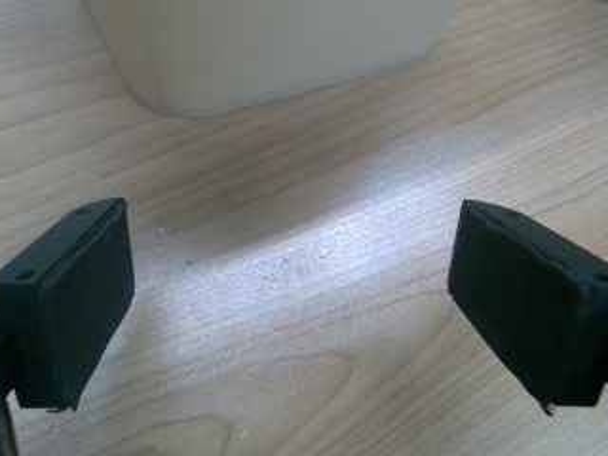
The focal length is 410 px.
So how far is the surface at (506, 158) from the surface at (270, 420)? Around 12.3 centimetres.
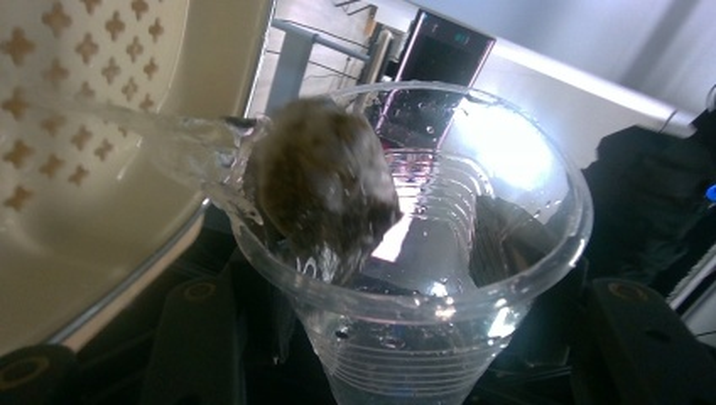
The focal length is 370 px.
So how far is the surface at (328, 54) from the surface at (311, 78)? Around 17.5 centimetres.
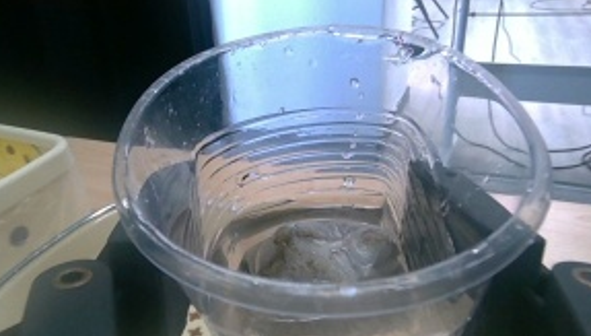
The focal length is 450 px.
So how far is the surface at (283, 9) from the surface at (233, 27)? Around 25.8 centimetres.
